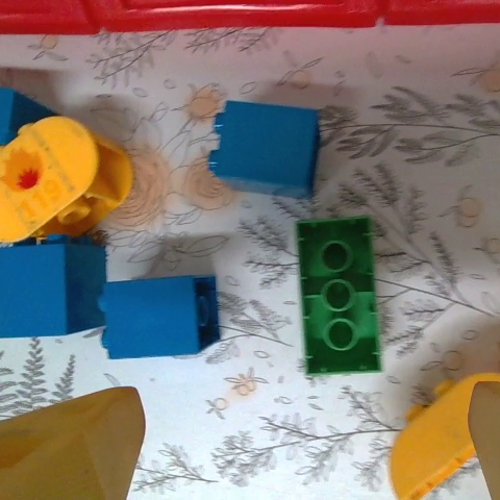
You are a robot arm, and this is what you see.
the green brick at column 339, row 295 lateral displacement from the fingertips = Right 1.5 centimetres
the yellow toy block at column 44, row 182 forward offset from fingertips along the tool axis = 9.7 centimetres
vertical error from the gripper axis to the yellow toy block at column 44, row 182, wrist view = Up 2.5 centimetres
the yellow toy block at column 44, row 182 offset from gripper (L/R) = Left 10.9 centimetres
